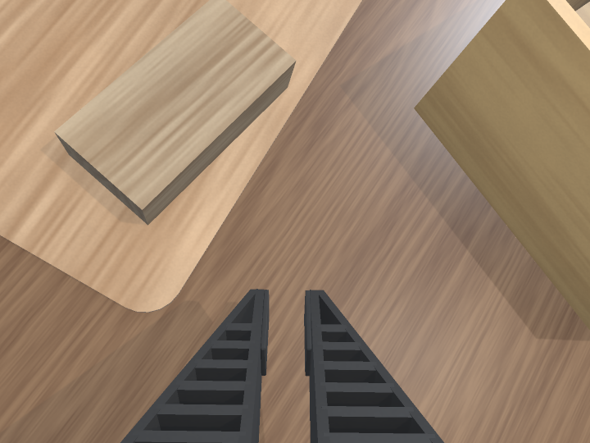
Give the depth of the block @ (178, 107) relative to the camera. approx. 14.4 cm
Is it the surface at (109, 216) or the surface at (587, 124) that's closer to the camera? the surface at (587, 124)
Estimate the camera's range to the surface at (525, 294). approx. 16.8 cm
